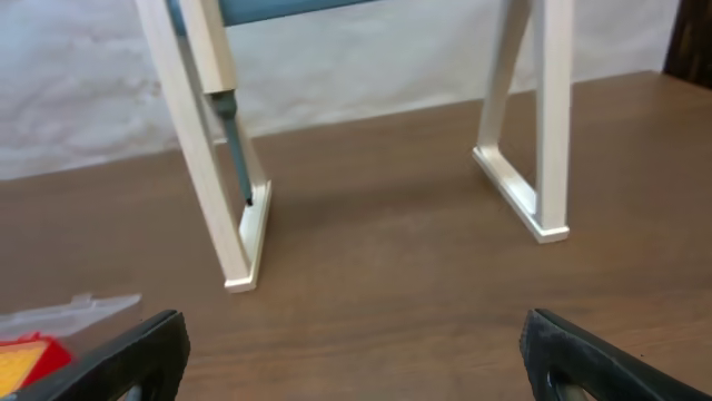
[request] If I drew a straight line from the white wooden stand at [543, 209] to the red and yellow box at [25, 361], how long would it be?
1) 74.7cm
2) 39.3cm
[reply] 2
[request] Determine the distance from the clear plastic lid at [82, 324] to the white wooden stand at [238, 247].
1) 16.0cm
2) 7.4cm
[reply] 1
